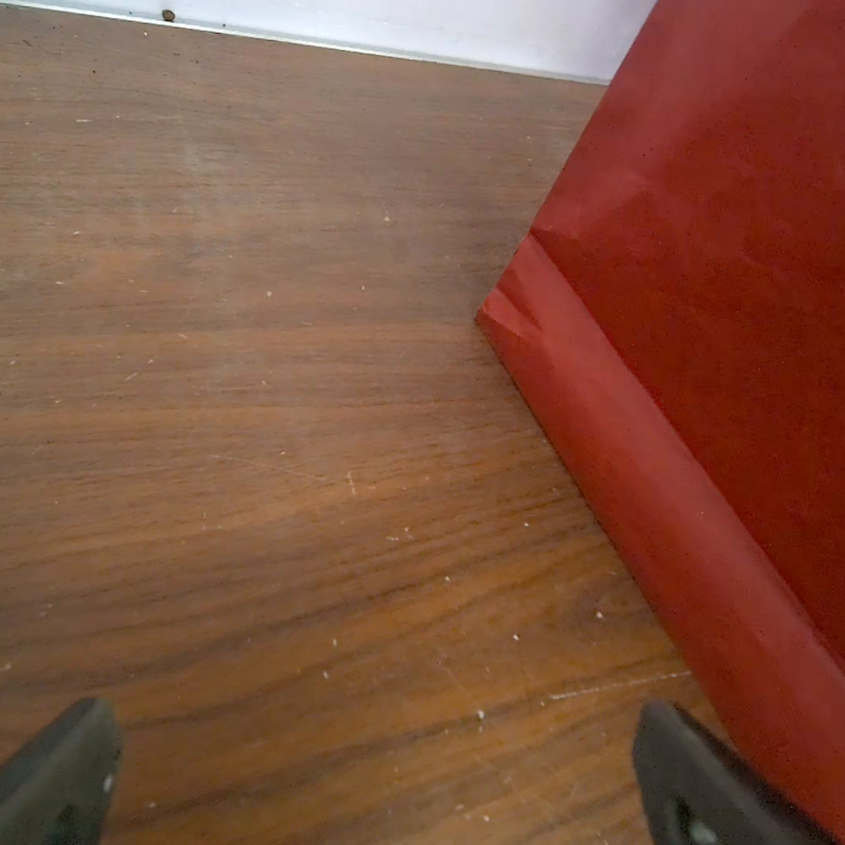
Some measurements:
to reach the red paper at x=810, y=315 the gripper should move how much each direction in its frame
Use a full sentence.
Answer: The displacement from the fingertips to the red paper in the end-effector frame is 11.4 centimetres right, 4.2 centimetres up and 7.0 centimetres forward.
